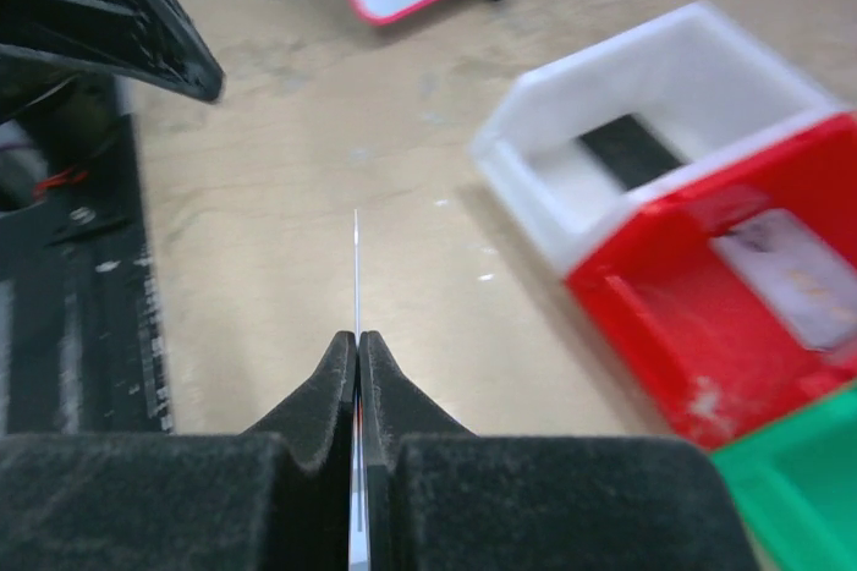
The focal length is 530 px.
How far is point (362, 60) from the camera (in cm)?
48.7
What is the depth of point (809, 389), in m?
0.239
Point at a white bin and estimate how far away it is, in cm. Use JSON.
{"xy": [682, 72], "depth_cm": 38.1}
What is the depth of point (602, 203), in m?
0.381
